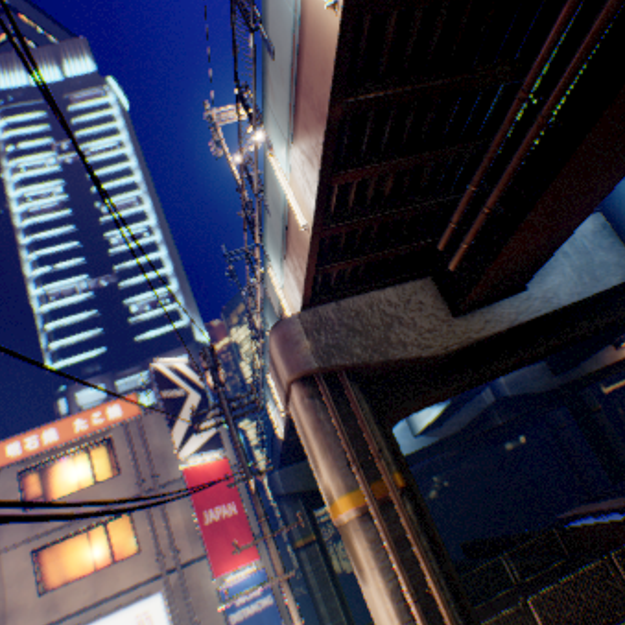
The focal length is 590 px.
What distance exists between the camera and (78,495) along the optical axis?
78.8ft

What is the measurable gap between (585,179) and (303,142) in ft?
16.1

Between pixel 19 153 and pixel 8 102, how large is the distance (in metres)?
7.60

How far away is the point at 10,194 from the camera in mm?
60334

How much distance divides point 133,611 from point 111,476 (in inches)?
191

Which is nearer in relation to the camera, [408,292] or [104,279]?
[408,292]

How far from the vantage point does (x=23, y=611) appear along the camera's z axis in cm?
2252

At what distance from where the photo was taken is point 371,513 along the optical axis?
13472 mm

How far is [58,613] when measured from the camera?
74.1 ft

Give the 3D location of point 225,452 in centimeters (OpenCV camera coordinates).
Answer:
(-386, 606, 2726)

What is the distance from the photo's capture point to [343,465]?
13689 mm

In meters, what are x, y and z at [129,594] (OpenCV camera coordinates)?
(-6.66, 10.11, 22.94)

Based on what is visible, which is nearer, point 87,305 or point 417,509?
point 417,509

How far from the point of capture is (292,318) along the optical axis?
14359mm

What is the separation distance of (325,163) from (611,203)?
10279mm

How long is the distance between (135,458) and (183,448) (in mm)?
2044

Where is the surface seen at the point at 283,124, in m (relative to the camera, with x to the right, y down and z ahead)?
(-0.53, -3.37, 10.15)

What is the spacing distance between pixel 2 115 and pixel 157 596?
59833 millimetres

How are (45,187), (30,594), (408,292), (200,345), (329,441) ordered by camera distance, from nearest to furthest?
(329,441) < (408,292) < (30,594) < (200,345) < (45,187)

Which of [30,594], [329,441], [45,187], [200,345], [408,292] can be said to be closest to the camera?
[329,441]

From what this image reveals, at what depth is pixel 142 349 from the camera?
55.3 m

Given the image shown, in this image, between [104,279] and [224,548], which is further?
[104,279]

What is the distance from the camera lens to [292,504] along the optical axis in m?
38.4
